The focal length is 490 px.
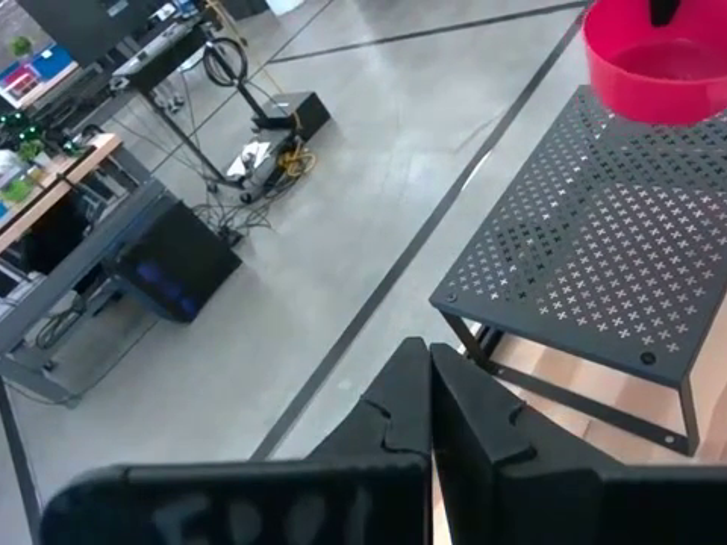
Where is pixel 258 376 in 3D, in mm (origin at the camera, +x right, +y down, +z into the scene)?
(-433, 430, 2052)

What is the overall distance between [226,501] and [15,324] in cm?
295.7

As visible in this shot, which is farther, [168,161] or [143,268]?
[168,161]

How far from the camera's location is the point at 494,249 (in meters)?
0.450

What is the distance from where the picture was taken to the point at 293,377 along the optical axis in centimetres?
193.7

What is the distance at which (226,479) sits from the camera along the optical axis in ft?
0.118

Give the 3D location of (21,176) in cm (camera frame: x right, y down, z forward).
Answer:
(-169.3, -47.7, 251.0)

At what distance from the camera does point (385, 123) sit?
2.984m

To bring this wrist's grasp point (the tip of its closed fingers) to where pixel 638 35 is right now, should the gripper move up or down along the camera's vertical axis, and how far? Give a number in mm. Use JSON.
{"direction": "up", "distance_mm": 198}

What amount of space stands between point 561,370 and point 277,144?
2928mm

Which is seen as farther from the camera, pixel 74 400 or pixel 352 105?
pixel 352 105

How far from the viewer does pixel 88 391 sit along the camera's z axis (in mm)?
2668

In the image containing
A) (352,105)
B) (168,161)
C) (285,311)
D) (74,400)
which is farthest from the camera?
(168,161)

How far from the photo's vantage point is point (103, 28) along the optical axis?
2539 mm

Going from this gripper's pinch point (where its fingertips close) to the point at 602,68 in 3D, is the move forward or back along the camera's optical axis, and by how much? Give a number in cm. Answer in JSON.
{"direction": "forward", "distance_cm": 20.2}

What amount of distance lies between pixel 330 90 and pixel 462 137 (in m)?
1.637

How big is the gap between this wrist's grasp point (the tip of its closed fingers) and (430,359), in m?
0.015

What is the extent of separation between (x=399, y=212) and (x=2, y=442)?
98.89 inches

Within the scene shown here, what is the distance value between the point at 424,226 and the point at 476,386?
6.829 ft

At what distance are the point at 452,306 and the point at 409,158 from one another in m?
2.247

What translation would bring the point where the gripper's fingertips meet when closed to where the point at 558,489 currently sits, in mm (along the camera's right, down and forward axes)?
(2, 0, -64)

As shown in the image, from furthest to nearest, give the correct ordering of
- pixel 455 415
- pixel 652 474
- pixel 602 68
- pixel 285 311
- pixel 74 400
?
pixel 74 400 → pixel 285 311 → pixel 602 68 → pixel 455 415 → pixel 652 474

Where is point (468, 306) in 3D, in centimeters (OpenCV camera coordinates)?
(9.2, 3.0, 42.2)

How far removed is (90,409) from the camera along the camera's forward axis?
2545 mm

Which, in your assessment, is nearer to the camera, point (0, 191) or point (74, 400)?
point (0, 191)

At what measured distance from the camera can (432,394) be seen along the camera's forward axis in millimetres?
82

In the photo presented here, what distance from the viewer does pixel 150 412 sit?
2266mm
